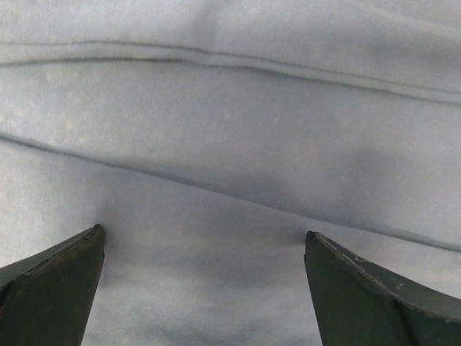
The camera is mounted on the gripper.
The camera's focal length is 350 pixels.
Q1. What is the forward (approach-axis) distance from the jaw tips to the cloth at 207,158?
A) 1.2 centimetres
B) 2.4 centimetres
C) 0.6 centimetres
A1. B

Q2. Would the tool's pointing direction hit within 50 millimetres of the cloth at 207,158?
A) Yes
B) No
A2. A

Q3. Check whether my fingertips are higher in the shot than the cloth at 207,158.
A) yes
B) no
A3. B

